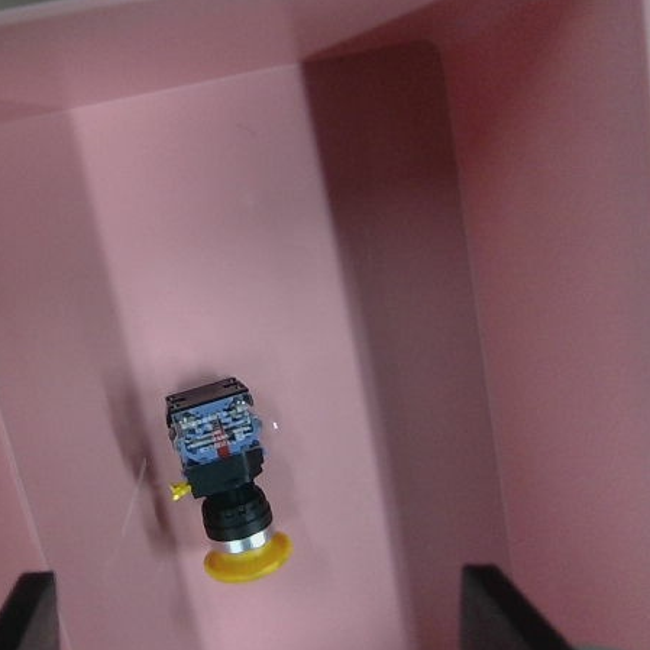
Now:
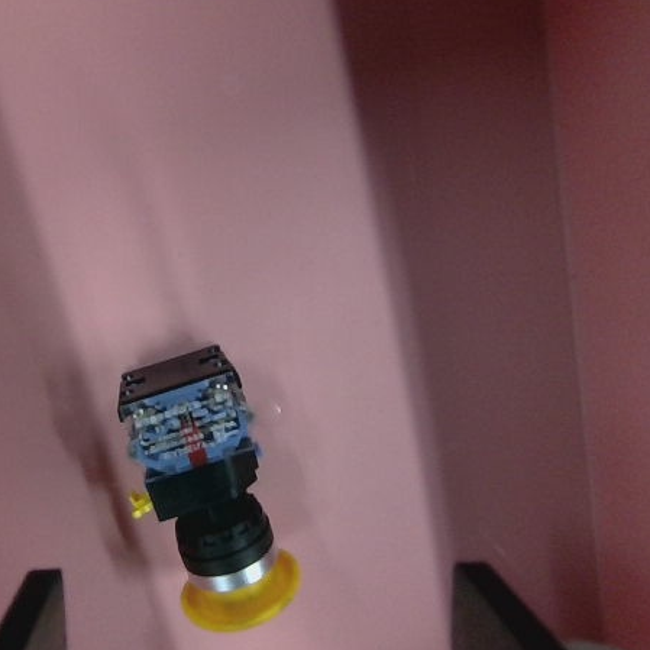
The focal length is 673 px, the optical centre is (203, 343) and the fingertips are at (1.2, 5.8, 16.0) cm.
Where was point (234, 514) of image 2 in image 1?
[246, 495]
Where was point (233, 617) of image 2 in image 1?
[243, 571]
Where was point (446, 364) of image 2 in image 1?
[395, 396]
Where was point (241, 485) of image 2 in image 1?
[252, 474]
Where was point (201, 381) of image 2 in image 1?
[227, 398]
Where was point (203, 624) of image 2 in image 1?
[219, 578]
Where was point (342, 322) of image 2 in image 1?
[322, 363]
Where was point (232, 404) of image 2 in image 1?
[248, 414]
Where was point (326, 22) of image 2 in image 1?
[313, 162]
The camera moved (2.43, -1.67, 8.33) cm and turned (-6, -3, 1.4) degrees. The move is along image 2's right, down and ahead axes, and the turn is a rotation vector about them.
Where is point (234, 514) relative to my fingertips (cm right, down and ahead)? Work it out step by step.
Match in image 1: (246, 495)
Lens distortion: small
With the camera's turn undone = (246, 495) rotated by (6, 3, -1.4) degrees = (283, 421)
Shift in y = 421 − 514 = -93 px
Pixels from centre = 421 − 343 = 78 px
Depth = (focal length × move down − pixels from centre × move ahead) / shift = (673 × (-1.67) − 78 × 8.33) / (-93) = (-1123.91 − 649.74) / (-93) = -1773.65 / (-93) = 19.1 cm
Right of the camera = (x − centre x) × depth / focal length = (234 − 203) × 19.1 / 673 = 0.9 cm
Down from the camera = (y − centre y) × depth / focal length = (514 − 343) × 19.1 / 673 = 4.9 cm
From the fingertips = (right, down, depth) − fingertips = (0.9, 4.9, 19.1) − (1.2, 5.8, 16.0) = (-0.3, -0.9, 3.1) cm
Is that point where the fingertips would close? no
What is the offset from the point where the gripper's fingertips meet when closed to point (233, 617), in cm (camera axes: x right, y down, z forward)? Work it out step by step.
Match in image 1: (243, 571)
Lens distortion: small
With the camera's turn undone = (243, 571) rotated by (6, 3, -1.4) degrees = (281, 494)
Shift in y = 494 − 617 = -123 px
Pixels from centre = 494 − 343 = 151 px
Depth = (focal length × move down − pixels from centre × move ahead) / shift = (673 × (-1.67) − 151 × 8.33) / (-123) = (-1123.91 − 1257.83) / (-123) = -2381.74 / (-123) = 19.4 cm
Right of the camera = (x − centre x) × depth / focal length = (233 − 203) × 19.4 / 673 = 0.9 cm
Down from the camera = (y − centre y) × depth / focal length = (617 − 343) × 19.4 / 673 = 7.9 cm
From the fingertips = (right, down, depth) − fingertips = (0.9, 7.9, 19.4) − (1.2, 5.8, 16.0) = (-0.3, 2.1, 3.4) cm
Is that point where the fingertips would close? no
